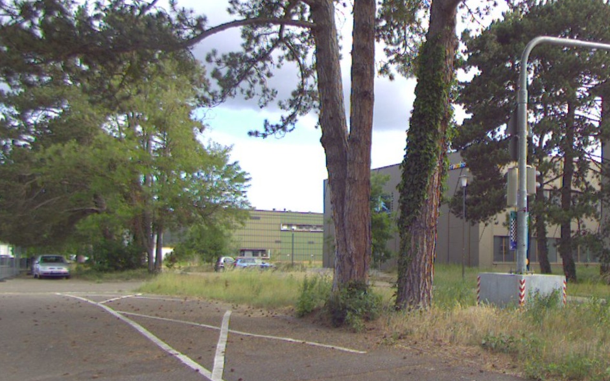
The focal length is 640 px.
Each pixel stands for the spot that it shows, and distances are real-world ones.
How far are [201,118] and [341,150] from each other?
115 ft

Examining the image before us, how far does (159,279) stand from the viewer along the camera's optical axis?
1030 inches

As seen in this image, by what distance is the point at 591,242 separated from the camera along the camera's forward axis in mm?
31361

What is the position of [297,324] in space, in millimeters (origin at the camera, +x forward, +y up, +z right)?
(11266, -2301, -126)

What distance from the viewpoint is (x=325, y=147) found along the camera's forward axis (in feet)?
42.3

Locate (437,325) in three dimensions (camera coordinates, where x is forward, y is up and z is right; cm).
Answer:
(992, -207, 212)

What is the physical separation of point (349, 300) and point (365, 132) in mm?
3161

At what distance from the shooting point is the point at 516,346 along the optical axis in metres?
8.42

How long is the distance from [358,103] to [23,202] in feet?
125

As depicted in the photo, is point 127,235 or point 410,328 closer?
point 410,328

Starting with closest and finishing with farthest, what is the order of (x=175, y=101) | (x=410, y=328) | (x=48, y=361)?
1. (x=48, y=361)
2. (x=410, y=328)
3. (x=175, y=101)

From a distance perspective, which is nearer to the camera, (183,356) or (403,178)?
(183,356)

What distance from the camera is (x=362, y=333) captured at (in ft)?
33.7

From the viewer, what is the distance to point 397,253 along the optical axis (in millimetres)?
12290

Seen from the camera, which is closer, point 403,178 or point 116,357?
point 116,357

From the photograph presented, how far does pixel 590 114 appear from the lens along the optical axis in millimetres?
35545

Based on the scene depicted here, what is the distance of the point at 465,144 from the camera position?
117 feet

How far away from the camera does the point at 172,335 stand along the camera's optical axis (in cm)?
996

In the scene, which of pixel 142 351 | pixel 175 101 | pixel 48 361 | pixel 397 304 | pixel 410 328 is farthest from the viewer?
pixel 175 101

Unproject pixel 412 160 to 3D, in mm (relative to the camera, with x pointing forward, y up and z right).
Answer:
(12218, 558, 2089)

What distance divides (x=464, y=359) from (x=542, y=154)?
2835 centimetres

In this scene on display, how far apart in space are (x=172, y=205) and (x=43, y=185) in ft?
33.0

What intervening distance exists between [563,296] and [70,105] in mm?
36635
